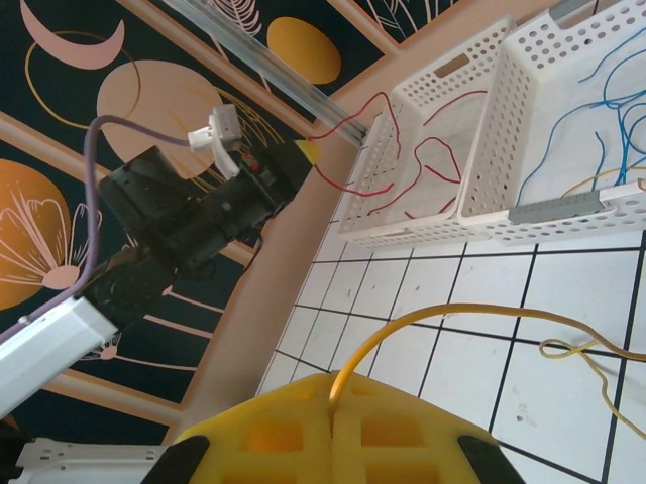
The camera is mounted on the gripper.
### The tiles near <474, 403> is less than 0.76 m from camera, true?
Yes

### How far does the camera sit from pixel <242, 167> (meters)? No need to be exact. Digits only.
0.42

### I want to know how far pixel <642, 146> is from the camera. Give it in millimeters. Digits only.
391

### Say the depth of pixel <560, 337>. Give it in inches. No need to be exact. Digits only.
15

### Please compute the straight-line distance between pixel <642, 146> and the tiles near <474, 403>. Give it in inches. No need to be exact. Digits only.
12

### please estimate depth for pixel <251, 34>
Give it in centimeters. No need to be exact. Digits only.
88

